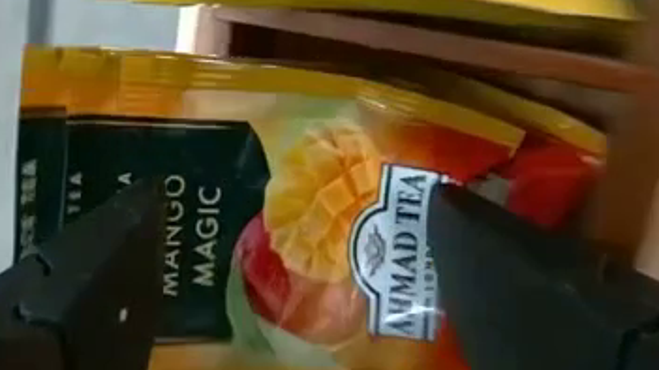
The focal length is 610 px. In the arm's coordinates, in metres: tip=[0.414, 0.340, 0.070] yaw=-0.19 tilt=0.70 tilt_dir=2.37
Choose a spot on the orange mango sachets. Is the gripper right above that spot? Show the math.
Orange mango sachets: pixel (207, 218)
Where the gripper would land: (307, 208)
Error right in the picture ≈ -0.013 m
Error up in the picture ≈ -0.001 m
Picture right, in the arm's axes = (cos(yaw), sin(yaw)) = (cos(-0.19), sin(-0.19)) = (0.982, -0.189)
Picture up, in the arm's axes = (-sin(yaw), cos(yaw)) = (0.189, 0.982)
Move = error right × picture right + error up × picture up = -0.013 × (0.982, -0.189) + (-0.001) × (0.189, 0.982) = (-0.013, 0.001) m
Goal = tip + move = (0.414, 0.340) + (-0.013, 0.001) = (0.401, 0.341) m
Distance to move = √((-0.013)² + 0.001²) = 0.013 m
Lined up (within 0.02 m)? 0.013 < 0.02, so yes
